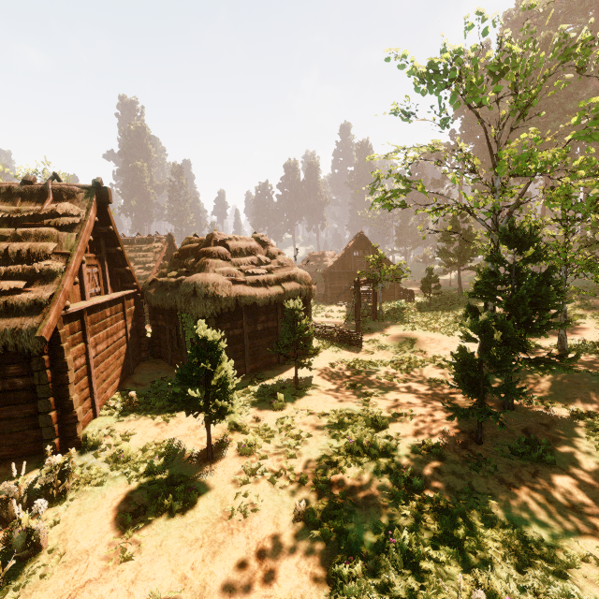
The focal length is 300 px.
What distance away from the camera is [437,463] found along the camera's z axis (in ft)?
24.8

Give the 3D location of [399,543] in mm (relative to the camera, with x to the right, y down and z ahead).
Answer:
(1827, 4468, 5488)

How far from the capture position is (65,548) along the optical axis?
5.62m

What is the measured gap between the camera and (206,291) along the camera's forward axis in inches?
463

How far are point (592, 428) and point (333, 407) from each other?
7614 mm

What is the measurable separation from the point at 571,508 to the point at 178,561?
25.4 ft

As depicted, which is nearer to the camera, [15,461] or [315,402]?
[15,461]

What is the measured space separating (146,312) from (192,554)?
79.2 ft

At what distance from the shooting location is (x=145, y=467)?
306 inches

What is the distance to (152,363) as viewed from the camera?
1591 centimetres

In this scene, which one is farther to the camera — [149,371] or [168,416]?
[149,371]

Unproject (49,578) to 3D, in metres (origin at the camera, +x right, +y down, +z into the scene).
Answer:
(-4.26, 4.76, 5.10)

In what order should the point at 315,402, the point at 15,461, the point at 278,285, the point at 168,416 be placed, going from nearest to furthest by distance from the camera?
the point at 15,461, the point at 168,416, the point at 315,402, the point at 278,285

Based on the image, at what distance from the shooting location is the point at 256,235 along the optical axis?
15.5 metres

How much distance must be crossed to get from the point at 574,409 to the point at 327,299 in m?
26.4

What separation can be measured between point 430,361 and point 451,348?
84.9 inches

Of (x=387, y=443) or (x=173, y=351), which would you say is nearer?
(x=387, y=443)

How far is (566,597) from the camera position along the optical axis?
4488mm

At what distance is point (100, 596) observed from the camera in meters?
4.80

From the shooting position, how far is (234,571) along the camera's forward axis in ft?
16.8

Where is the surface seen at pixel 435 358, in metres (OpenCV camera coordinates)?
(6.86, 2.99, 15.08)

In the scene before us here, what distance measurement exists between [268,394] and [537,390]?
10.1m

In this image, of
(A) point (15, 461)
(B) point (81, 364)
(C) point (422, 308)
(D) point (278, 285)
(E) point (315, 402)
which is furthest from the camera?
(C) point (422, 308)
